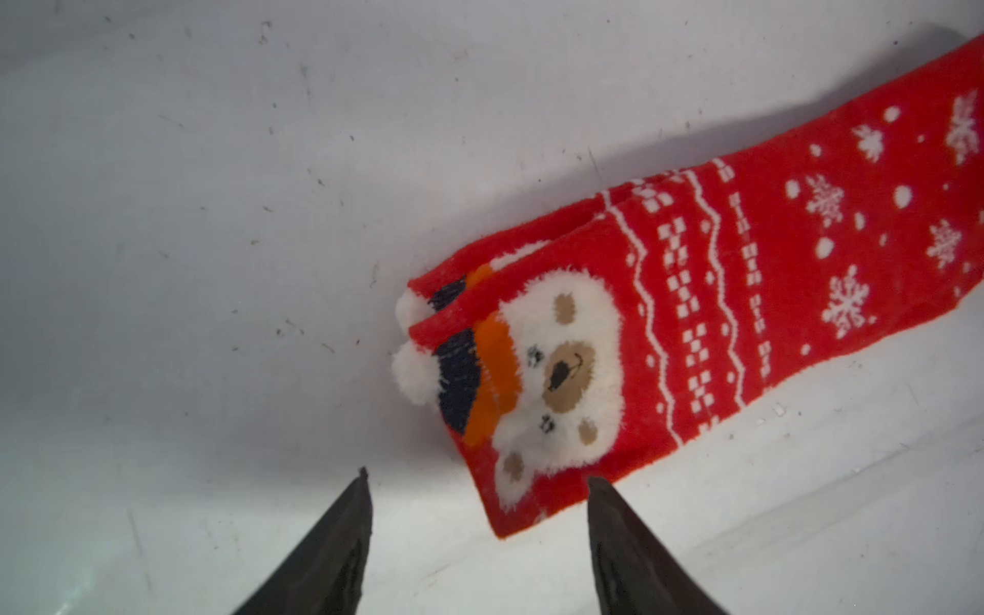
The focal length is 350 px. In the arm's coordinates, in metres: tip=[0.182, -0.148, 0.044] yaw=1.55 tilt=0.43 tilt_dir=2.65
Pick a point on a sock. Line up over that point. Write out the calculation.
Sock: at (797, 248)
Spot straight below the gripper: (482, 491)
Gap right in the picture: about 0.106 m
Gap up in the picture: about 0.064 m
Picture right, in the arm's axes = (cos(yaw), sin(yaw)) = (cos(1.55), sin(1.55)) = (0.021, 1.000)
Picture up, in the arm's axes = (-sin(yaw), cos(yaw)) = (-1.000, 0.021)
Move = gap right * picture right + gap up * picture up = 0.106 * (0.021, 1.000) + 0.064 * (-1.000, 0.021) = (-0.062, 0.107) m
Goal = tip + move = (0.182, -0.148) + (-0.062, 0.107) = (0.120, -0.041) m
Length of the move = sqrt((-0.062)^2 + 0.107^2) = 0.124 m
Lined up to begin with (within 0.02 m)? 0.124 >= 0.02, so no
